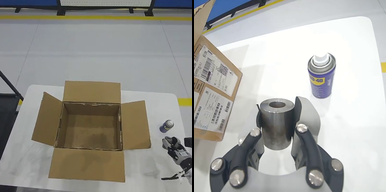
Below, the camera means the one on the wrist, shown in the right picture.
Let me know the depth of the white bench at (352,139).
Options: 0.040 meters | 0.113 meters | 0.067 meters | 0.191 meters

0.191 meters

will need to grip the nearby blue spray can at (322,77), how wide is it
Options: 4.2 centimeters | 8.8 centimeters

4.2 centimeters

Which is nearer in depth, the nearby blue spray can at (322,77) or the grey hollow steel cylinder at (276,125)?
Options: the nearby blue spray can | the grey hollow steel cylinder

the grey hollow steel cylinder

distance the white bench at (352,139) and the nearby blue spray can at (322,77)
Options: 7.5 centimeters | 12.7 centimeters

12.7 centimeters

